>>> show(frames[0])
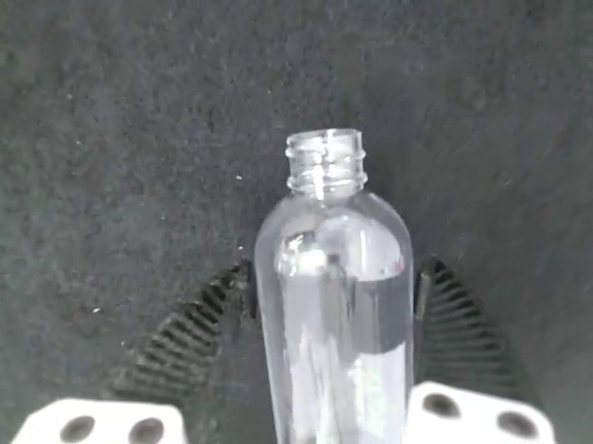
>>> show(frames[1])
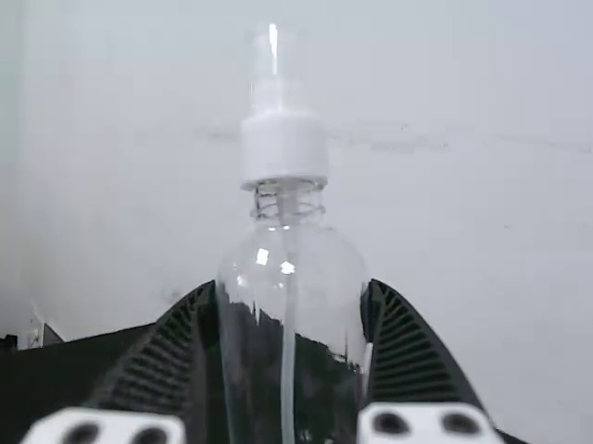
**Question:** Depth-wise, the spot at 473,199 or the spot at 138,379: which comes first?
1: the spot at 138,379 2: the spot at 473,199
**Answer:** 1: the spot at 138,379

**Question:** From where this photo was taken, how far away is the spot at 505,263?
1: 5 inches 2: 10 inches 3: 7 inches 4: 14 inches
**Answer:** 4: 14 inches

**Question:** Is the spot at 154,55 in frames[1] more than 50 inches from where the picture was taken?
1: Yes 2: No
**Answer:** 2: No

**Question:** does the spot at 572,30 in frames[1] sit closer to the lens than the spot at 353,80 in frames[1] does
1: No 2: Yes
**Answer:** 2: Yes

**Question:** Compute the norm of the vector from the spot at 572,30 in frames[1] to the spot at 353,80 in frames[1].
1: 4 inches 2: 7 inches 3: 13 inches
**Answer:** 2: 7 inches

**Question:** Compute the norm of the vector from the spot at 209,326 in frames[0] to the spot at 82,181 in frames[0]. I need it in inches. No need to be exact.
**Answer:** 2 inches

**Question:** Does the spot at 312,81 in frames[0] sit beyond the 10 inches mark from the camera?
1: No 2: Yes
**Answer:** 1: No

